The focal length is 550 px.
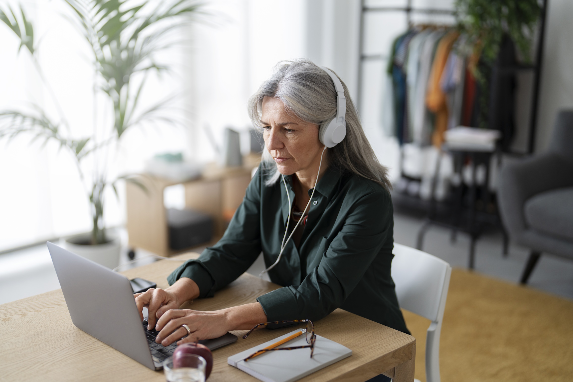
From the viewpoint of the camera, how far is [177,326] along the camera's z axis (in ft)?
3.69

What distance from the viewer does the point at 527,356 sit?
2369 mm

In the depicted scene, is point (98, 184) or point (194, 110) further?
point (194, 110)

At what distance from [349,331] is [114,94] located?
84.9 inches

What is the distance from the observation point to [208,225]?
3.44 meters

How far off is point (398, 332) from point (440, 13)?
3360 millimetres

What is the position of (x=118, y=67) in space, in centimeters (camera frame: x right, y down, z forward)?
(-79, -58, 262)

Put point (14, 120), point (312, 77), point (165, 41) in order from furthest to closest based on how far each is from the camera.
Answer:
point (165, 41)
point (14, 120)
point (312, 77)

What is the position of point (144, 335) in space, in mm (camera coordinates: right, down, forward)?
(-258, 263, 1009)

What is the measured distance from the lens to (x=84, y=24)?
8.25 ft

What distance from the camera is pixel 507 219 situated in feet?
10.2

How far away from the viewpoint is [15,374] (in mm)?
1014

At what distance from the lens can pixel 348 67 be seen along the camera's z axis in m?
5.03

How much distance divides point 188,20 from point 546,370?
2.42m

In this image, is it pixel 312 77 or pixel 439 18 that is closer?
pixel 312 77

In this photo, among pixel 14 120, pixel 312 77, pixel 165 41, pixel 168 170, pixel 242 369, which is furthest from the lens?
pixel 165 41

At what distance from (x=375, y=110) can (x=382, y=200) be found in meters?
3.82

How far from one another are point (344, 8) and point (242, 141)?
1675 millimetres

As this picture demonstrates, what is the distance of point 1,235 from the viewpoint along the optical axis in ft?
11.0

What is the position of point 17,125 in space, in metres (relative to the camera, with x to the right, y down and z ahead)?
(-1.24, -0.30, 2.56)

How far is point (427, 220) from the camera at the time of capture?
139 inches

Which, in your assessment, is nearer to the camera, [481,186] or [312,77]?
[312,77]

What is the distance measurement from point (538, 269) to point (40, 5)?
11.0 feet
